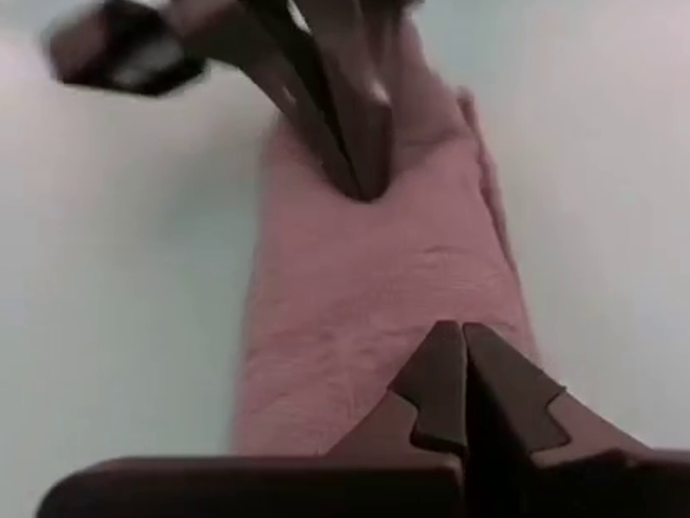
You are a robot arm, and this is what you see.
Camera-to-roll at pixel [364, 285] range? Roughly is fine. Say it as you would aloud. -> seventeen centimetres
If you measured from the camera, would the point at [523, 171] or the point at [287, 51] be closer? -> the point at [287, 51]
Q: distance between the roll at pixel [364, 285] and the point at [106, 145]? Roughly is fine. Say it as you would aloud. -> nineteen centimetres
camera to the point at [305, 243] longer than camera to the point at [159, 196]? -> no
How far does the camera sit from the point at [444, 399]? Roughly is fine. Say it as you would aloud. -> seven centimetres
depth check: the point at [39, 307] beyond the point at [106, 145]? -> no
